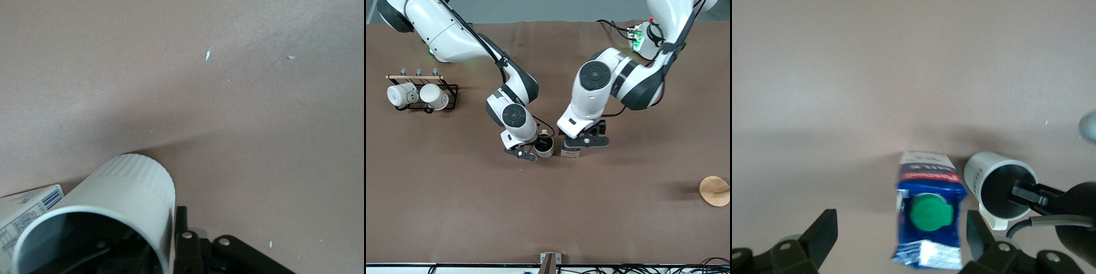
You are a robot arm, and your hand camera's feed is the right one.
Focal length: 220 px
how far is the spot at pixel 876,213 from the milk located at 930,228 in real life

about 9.1 in

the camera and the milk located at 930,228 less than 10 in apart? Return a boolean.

true

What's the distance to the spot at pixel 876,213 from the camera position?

about 15.7 in

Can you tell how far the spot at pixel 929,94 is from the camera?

about 14.7 in

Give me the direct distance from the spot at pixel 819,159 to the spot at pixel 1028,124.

about 14.5 in

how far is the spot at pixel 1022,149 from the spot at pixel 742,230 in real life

about 20.9 in

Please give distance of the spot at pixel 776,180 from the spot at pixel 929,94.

about 12.3 in

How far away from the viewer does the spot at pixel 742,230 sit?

about 16.0 in

